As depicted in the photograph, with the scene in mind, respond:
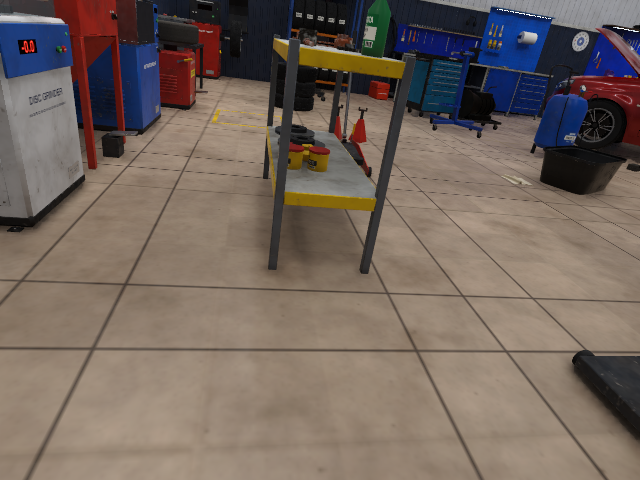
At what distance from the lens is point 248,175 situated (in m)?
2.728

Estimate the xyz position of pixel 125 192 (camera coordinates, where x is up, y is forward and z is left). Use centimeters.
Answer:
(25.7, 219.2, 105.3)

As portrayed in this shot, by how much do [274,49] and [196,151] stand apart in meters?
1.166

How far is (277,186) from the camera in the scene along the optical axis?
1.520 metres

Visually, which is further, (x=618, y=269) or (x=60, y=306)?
(x=618, y=269)

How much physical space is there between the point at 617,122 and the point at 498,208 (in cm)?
410.2

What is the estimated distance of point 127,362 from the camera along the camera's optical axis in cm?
113.7

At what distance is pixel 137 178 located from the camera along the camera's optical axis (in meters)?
2.400

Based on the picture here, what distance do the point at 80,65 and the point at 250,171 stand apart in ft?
3.688

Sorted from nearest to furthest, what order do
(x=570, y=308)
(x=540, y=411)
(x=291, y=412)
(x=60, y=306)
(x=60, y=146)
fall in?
(x=291, y=412) → (x=540, y=411) → (x=60, y=306) → (x=570, y=308) → (x=60, y=146)

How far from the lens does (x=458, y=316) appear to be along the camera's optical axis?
1.569 m

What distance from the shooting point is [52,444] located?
89.9 cm

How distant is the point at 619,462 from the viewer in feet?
3.491

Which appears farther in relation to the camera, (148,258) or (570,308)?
(570,308)

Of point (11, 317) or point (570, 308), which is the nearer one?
point (11, 317)

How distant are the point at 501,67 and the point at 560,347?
7.751m

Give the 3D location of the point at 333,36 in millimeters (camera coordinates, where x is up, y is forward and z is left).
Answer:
(3631, 7226, -241)

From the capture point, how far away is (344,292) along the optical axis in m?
1.609

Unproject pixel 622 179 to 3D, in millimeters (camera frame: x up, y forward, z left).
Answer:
(642, 4295, -3209)

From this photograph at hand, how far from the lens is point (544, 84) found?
8.069 meters

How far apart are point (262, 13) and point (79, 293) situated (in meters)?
7.383

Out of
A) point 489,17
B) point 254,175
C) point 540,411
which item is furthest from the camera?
point 489,17

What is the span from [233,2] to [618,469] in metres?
8.094
